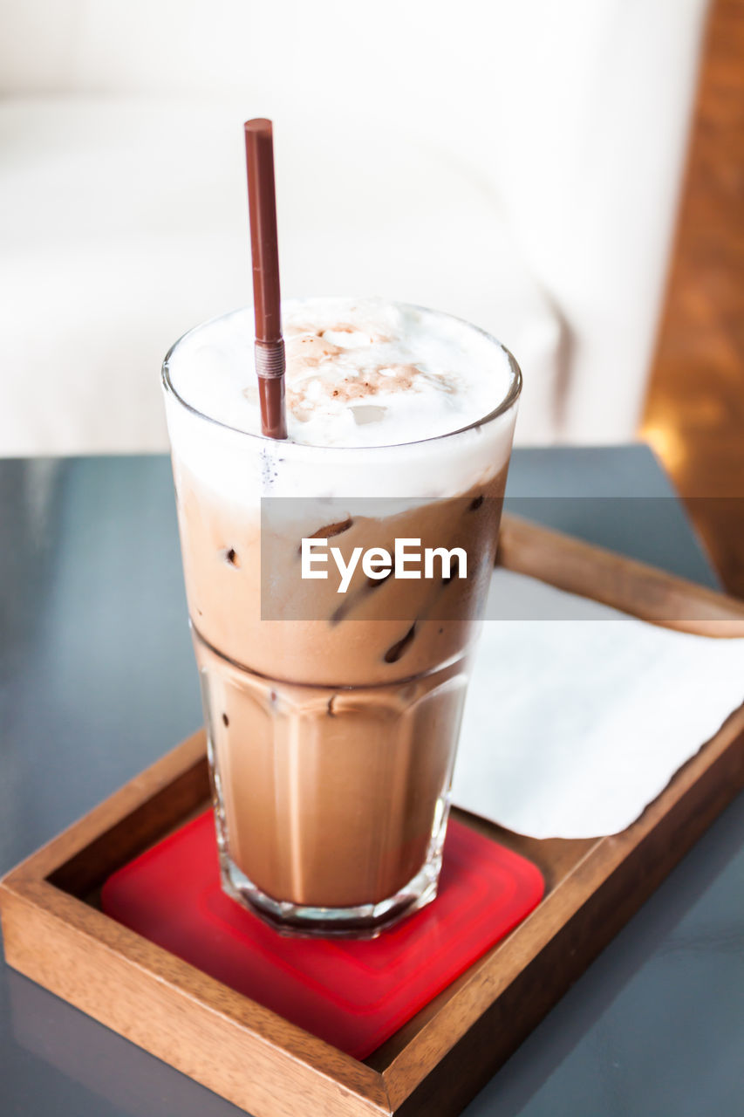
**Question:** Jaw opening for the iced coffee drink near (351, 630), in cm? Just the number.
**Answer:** 7.6

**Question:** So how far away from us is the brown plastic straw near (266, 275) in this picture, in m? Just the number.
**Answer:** 0.382

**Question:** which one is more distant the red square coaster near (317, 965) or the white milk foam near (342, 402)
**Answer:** red square coaster

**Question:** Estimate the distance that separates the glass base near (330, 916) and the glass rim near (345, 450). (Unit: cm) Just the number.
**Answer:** 16.2

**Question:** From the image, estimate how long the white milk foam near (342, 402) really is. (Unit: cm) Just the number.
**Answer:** 8.4

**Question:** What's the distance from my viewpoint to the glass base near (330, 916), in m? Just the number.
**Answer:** 0.494

